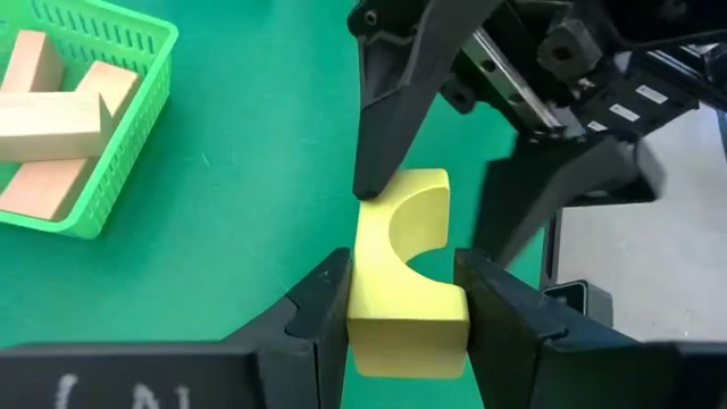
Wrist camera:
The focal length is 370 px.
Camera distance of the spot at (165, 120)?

The estimated depth of the spot at (165, 120) from the camera is 11 inches.

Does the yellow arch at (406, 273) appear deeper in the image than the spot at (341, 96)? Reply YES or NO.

NO.

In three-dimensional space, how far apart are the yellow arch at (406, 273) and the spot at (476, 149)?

The distance separating the yellow arch at (406, 273) and the spot at (476, 149) is roughly 11 inches.

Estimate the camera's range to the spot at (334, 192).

The depth of the spot at (334, 192) is 12 inches.

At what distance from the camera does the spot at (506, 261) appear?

The image puts the spot at (506, 261) at a depth of 6 inches.

